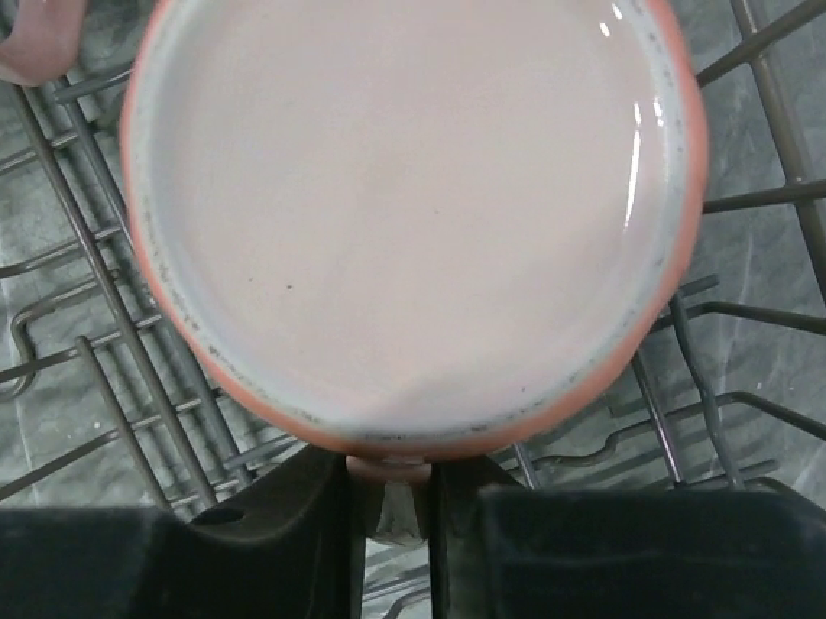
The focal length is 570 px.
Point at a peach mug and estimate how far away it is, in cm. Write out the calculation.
Pixel: (415, 213)
Opposite edges: (133, 235), (695, 235)
Size in pixels = 695 - 133 = 562 px
Actual size ≈ 8.0 cm
Distance from the camera = focal length · actual size / size in pixels = 570 · 8.0 / 562 = 8.1 cm
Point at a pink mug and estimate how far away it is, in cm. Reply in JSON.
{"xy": [39, 51], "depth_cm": 13.5}
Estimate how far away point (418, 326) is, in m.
0.081
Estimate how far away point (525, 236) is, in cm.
7.9
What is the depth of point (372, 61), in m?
0.078
